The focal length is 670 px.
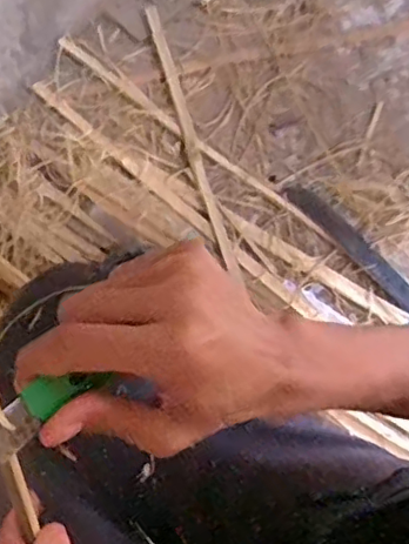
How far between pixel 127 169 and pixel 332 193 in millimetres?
315

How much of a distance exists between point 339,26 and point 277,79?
139 mm

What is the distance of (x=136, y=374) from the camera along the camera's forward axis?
297 millimetres

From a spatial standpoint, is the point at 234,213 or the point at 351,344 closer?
the point at 351,344

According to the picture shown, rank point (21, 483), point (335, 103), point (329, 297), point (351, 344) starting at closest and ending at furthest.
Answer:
point (21, 483)
point (351, 344)
point (329, 297)
point (335, 103)

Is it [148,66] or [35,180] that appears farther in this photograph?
[148,66]

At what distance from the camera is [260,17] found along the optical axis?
1167 mm

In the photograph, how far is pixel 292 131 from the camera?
3.673 feet

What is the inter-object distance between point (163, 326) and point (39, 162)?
2.624ft

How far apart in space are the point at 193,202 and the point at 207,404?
0.746 metres

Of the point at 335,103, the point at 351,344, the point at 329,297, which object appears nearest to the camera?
the point at 351,344

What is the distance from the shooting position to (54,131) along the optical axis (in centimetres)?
106.6

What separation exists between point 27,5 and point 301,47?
1.476 feet

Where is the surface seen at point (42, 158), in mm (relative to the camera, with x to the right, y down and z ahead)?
(-252, -177, 1046)

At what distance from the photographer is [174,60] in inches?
44.36

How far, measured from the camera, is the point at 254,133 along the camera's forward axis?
111.7 cm

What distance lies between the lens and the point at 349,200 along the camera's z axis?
1.060 m

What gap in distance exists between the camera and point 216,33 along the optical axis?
1.143 m

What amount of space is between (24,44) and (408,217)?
0.645 metres

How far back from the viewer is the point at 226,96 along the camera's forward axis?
3.710 ft

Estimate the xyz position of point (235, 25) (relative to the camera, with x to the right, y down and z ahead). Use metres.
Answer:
(0.047, -0.401, 1.153)

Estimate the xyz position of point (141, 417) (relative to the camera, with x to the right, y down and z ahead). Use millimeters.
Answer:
(-29, 68, 308)

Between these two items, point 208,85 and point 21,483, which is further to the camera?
point 208,85
